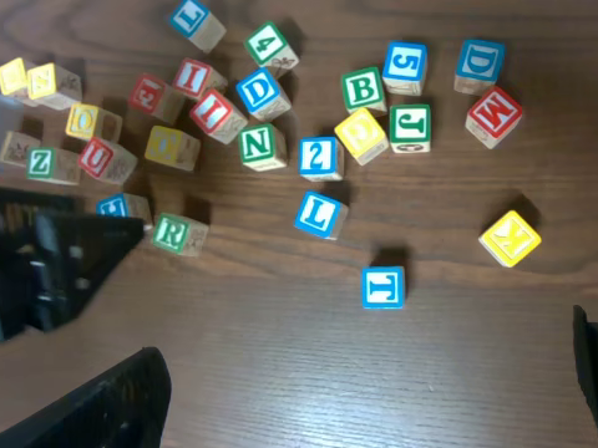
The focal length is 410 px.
Suppose the picture is reflected across a vertical line. Would the blue block located at 480,62 then sit to the right or left of the cube located at 322,213? -> Left.
In the camera image, is it false that the cube located at 322,213 isn't on the blue block located at 480,62's right? -> No.
Reading the photo as a north-up map, which of the cube located at 322,213 or the yellow block located at 360,132 would you reach first when walking in from its northern edge? -> The yellow block.
